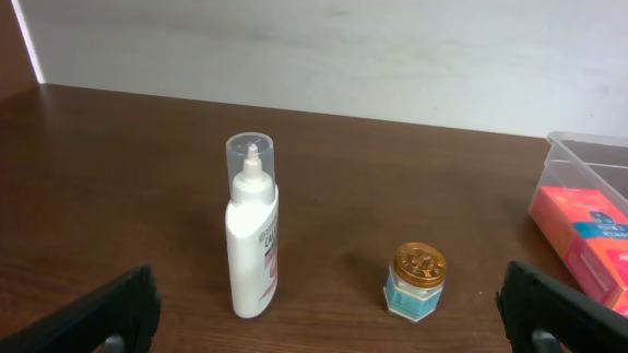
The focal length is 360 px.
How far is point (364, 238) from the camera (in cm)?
36.1
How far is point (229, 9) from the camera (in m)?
0.564
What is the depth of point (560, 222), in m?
0.357
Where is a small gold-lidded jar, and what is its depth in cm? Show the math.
Location: (413, 287)
Endpoints: (401, 315), (429, 246)
Size in the image = sqrt((429 - 401)^2 + (315 - 246)^2) = 74 px
True size ≈ 5.9 cm
Distance from the camera = focal length * true size / size in the image = 360 * 5.9 / 74 = 28.7 cm
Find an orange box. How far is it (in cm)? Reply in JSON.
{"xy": [627, 274], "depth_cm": 28.4}
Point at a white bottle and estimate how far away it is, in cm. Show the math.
Location: (252, 206)
Endpoints: (226, 225), (276, 226)
Size in the image = sqrt((276 - 226)^2 + (226 - 225)^2) = 50 px
True size ≈ 3.4 cm
Distance from the camera = focal length * true size / size in the image = 360 * 3.4 / 50 = 24.5 cm
